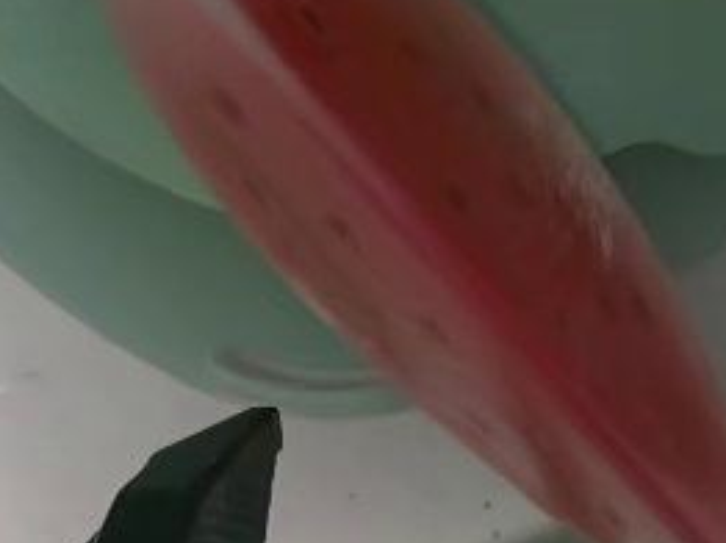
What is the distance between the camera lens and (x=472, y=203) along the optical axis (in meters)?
0.121

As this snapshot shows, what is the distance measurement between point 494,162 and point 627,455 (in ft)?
0.124

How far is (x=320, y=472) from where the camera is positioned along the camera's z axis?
18.8 centimetres

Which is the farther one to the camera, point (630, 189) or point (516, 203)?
point (630, 189)

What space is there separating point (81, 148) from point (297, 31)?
2.53 inches

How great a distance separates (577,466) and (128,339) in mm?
80

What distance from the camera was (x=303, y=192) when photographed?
12.3 cm

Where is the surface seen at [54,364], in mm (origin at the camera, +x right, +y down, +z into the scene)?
(-48, 15, 176)

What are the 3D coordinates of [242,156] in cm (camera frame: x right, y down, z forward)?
(-1.3, -1.3, 12.7)

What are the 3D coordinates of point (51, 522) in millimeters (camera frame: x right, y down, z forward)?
(-51, 41, 183)

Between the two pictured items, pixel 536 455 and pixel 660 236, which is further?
pixel 660 236

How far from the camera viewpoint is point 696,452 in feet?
0.439

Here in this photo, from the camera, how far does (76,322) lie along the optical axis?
17.5cm

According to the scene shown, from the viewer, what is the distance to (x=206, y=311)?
0.178m

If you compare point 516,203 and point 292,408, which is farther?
point 292,408

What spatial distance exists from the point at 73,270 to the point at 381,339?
0.060 metres

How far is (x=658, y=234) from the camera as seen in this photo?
0.607 feet

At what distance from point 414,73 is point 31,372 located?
8.6 cm

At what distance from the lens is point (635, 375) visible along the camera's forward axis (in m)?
0.131

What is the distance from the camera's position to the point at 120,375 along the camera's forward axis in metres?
0.179
